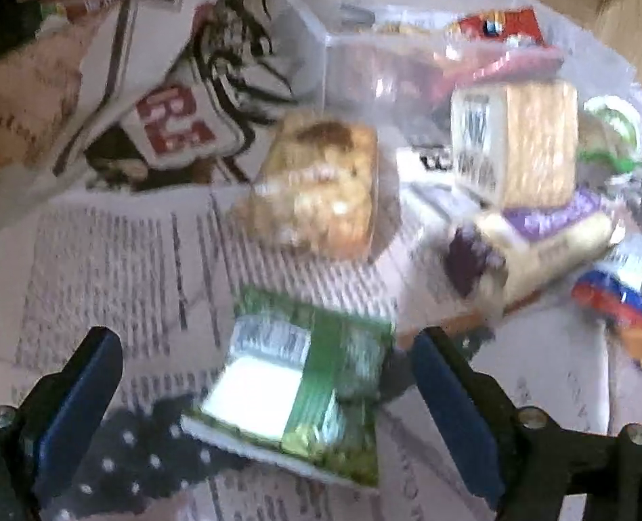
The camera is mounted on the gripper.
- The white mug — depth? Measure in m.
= Not in this picture
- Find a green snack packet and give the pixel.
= column 302, row 397
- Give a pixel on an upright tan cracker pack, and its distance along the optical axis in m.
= column 517, row 141, 0.153 meters
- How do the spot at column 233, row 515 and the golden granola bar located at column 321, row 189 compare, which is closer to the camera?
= spot at column 233, row 515
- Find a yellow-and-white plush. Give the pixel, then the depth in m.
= No yellow-and-white plush in this image
